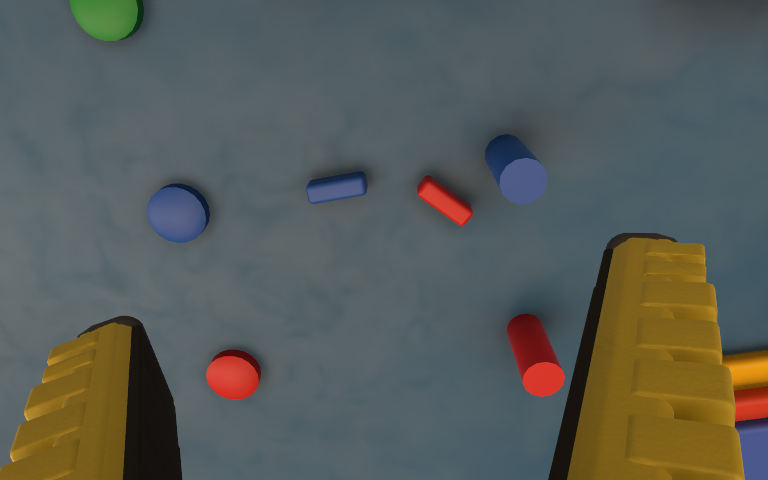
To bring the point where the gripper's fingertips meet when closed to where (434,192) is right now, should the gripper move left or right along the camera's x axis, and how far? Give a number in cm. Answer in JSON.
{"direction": "right", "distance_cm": 3.1}

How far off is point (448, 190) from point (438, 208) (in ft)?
0.04

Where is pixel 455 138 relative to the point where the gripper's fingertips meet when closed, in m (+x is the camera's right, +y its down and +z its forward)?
(0.044, -0.080, 0.195)

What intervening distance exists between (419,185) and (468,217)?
0.112ft

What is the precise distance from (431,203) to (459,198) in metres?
0.02

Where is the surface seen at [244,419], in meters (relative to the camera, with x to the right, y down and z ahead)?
(-0.101, 0.130, 0.416)

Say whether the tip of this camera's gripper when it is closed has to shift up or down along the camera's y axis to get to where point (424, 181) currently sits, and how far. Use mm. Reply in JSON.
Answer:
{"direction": "up", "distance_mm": 55}

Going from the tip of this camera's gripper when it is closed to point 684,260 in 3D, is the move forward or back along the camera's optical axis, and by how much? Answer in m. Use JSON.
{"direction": "back", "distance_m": 0.026}

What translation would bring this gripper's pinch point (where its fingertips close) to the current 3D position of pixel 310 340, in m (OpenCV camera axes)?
(-0.047, 0.047, 0.250)

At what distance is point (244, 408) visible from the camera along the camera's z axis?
412 mm

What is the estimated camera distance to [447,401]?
405mm

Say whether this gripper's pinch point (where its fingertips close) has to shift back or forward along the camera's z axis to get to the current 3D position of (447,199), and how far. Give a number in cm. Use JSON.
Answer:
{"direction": "forward", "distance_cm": 19.3}

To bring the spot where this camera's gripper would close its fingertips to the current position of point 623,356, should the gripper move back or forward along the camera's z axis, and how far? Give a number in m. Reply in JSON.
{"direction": "back", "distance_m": 0.051}

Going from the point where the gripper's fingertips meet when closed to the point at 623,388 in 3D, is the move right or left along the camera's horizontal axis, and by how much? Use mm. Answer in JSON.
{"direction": "right", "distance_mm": 36}

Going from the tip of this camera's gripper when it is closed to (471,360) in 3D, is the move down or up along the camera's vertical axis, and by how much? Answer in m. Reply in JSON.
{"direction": "down", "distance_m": 0.061}

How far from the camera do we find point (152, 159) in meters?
0.34

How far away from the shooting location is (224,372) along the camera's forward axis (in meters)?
0.39

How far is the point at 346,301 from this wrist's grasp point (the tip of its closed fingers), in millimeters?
240

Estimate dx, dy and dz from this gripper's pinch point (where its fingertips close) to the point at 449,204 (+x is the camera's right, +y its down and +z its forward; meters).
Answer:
(0.040, -0.042, 0.194)

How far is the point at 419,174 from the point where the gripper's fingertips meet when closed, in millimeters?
214
